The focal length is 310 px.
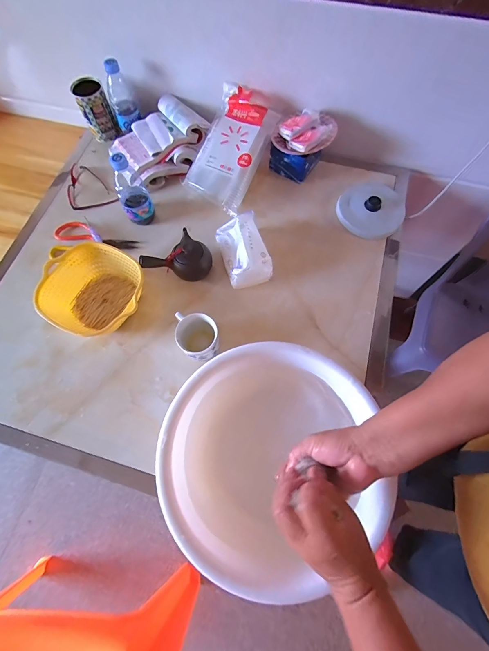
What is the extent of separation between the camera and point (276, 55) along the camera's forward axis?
2.098 feet

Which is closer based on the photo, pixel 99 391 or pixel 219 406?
pixel 219 406

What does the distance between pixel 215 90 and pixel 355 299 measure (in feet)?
1.992

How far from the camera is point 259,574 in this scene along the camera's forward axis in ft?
1.369

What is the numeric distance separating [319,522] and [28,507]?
3.913ft

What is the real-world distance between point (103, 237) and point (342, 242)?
0.549 meters

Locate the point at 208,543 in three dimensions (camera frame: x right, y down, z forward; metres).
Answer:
(-0.050, 0.301, 0.422)

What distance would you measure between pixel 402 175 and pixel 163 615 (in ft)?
3.679

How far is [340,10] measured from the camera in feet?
1.768

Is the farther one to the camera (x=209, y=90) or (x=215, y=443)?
(x=209, y=90)

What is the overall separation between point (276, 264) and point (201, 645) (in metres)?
1.176

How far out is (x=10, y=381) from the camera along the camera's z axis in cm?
59.5

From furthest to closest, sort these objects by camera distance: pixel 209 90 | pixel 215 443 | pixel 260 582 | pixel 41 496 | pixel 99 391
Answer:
pixel 41 496
pixel 209 90
pixel 99 391
pixel 215 443
pixel 260 582

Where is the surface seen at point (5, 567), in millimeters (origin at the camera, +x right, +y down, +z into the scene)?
(-777, 790, 995)

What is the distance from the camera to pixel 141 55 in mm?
687

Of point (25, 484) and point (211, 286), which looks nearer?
point (211, 286)

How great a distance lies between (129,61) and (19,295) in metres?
0.583

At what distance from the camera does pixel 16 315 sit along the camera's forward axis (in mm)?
634

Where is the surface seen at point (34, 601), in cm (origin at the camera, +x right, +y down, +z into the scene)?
(-63.2, 83.3, 92.2)

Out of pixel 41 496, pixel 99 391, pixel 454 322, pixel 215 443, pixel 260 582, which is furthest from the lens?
pixel 41 496

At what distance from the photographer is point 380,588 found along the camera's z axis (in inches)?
11.55

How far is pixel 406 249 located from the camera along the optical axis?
105.9 cm

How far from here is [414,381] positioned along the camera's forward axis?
42.71 inches
